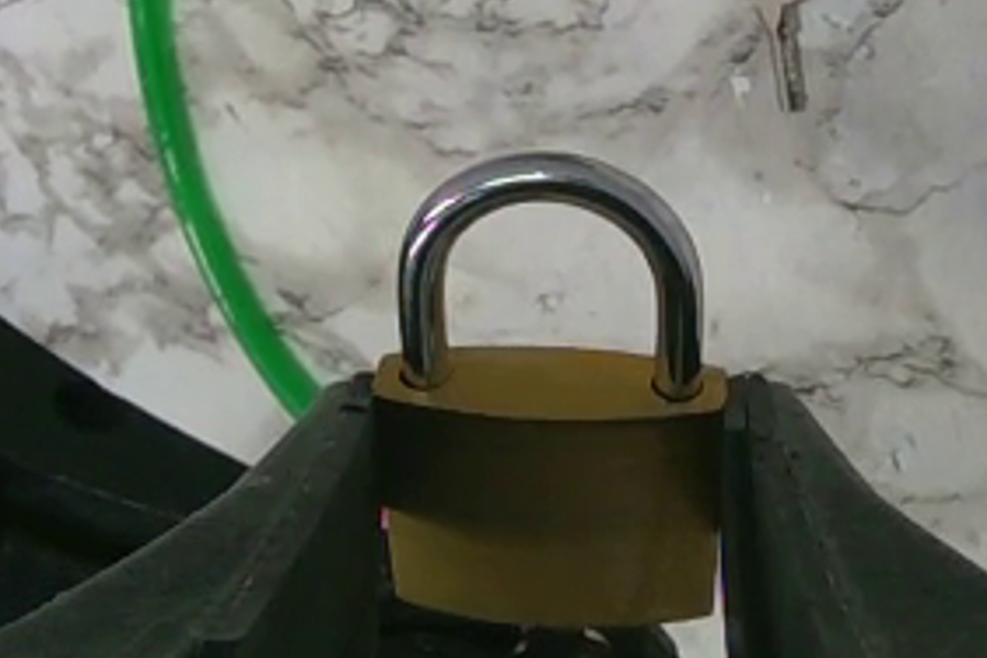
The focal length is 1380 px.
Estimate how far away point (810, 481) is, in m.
0.112
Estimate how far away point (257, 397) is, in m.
0.510
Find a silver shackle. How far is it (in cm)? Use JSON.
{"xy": [579, 180], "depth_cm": 12.7}
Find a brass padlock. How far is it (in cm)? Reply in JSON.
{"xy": [547, 474], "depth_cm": 13.9}
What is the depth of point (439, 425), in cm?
13.8
